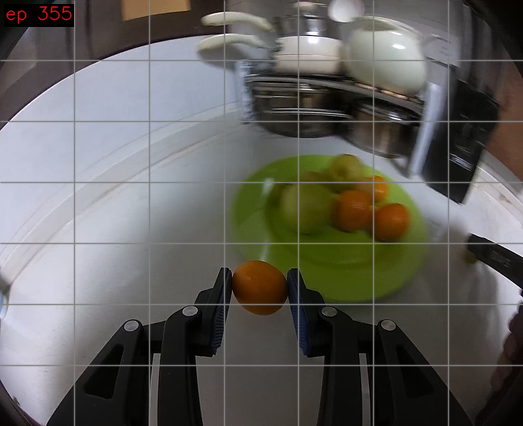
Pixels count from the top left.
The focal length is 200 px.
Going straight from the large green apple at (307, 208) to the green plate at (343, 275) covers 6.4 cm.
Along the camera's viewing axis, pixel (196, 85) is 34.1 cm out.
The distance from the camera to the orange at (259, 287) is 10.7 cm.
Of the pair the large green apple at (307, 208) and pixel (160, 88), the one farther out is pixel (160, 88).
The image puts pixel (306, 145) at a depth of 35.6 cm.
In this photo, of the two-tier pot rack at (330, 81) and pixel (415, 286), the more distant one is the two-tier pot rack at (330, 81).
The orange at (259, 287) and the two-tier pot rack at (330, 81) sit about 33.2 cm from each other.
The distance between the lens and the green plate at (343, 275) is 15.1 cm.
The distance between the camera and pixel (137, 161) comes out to 32.3 cm.
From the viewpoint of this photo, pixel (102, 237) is 21.8 cm away.
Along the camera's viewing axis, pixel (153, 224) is 23.0 cm out.
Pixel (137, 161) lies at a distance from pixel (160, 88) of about 15.0 cm.
